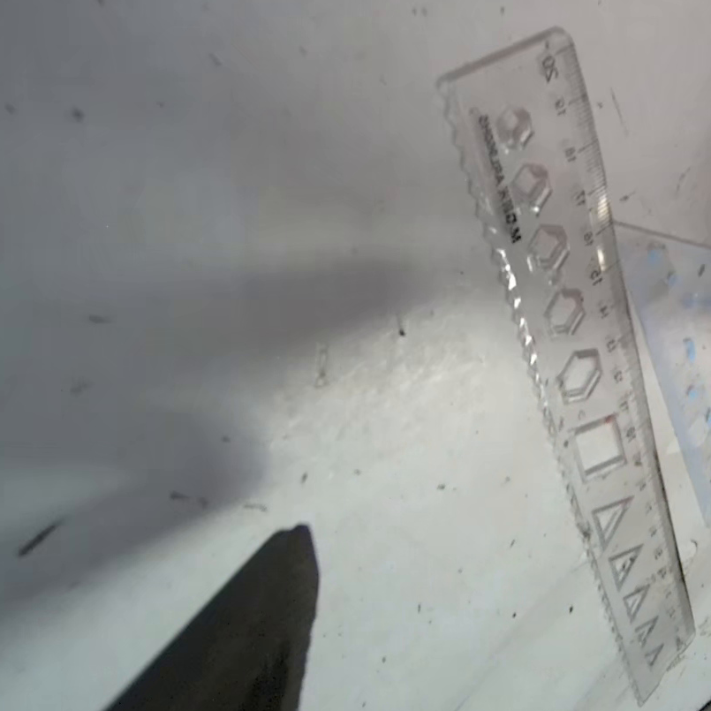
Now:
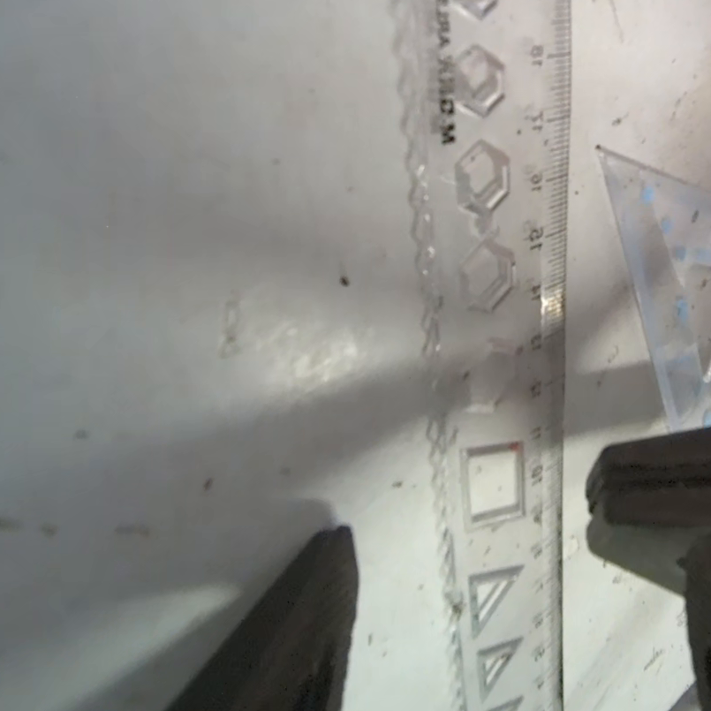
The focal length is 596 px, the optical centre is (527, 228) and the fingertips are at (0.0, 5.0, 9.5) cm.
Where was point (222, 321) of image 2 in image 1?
[316, 363]
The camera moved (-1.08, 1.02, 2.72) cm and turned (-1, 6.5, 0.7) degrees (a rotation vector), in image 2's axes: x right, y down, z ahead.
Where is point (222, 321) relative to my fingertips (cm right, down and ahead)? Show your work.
Match in image 1: (316, 363)
Lens distortion: small, but non-square pixels can throw off triangulation
Estimated depth ≈ 7.6 cm
Right of the camera = (x − centre x) × depth / focal length = (222 − 527) × 7.6 / 596 = -3.9 cm
Down from the camera = (y − centre y) × depth / focal length = (321 − 228) × 7.6 / 596 = 1.2 cm
From the fingertips = (right, down, depth) − fingertips = (-3.9, 1.2, 7.6) − (0.0, 5.0, 9.5) = (-3.9, -3.8, -1.9) cm
Would closing now pinch that exact spot? no
